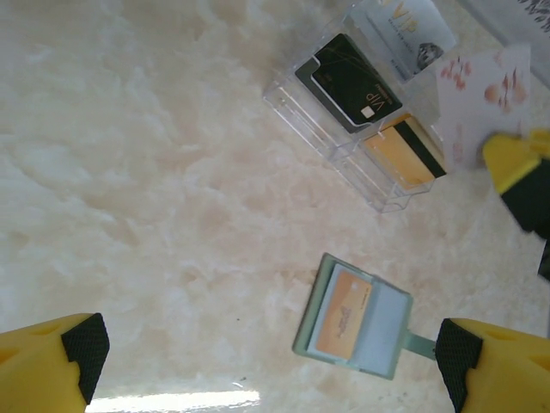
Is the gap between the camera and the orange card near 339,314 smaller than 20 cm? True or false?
False
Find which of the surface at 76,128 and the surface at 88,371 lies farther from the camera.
surface at 76,128
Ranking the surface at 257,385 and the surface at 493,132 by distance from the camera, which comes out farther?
surface at 257,385
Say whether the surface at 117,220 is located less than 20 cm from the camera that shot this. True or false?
False
